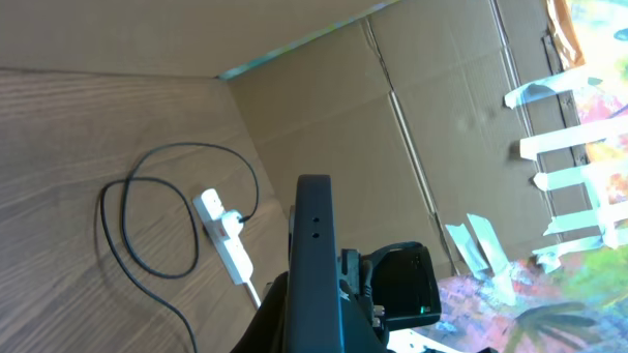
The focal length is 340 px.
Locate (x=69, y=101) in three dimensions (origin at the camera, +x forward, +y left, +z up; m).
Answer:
(0.484, 0.353, 0.108)

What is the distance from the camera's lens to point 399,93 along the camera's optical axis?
94.0 cm

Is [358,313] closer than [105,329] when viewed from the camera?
Yes

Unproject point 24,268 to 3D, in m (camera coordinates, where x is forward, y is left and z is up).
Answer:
(0.361, 0.312, -0.099)

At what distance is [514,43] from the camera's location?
2.817 ft

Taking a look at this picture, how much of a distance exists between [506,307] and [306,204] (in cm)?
118.9

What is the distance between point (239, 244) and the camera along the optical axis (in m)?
0.729

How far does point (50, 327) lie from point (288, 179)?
0.743 metres

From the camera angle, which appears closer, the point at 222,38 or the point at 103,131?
the point at 103,131

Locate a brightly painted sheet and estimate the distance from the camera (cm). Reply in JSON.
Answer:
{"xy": [605, 195], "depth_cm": 90.9}

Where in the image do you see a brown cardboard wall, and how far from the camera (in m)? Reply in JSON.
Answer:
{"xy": [326, 111], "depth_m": 0.990}

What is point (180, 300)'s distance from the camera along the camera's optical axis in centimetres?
55.4

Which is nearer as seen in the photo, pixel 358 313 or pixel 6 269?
pixel 358 313

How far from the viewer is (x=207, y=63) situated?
779mm

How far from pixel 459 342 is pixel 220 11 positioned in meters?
1.165

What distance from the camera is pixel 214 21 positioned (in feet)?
1.817

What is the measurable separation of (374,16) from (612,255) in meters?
0.958

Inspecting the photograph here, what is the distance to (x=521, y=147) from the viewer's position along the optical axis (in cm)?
91.5

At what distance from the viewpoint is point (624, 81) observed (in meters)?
0.837
